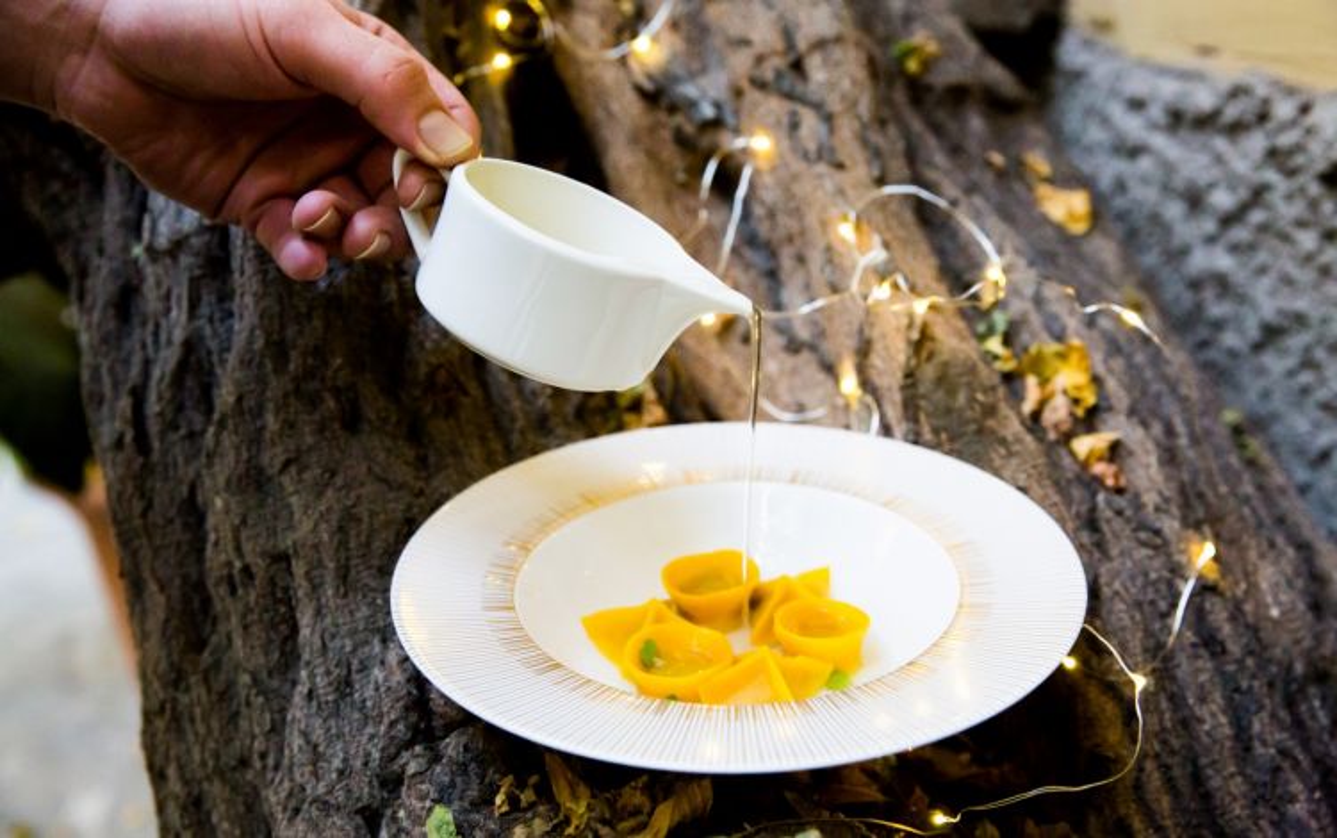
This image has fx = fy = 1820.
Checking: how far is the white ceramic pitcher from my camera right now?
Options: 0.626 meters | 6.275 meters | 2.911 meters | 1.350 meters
0.626 meters
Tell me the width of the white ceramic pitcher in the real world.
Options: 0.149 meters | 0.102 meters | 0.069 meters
0.069 meters
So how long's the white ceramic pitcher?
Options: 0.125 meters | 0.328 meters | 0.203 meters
0.125 meters
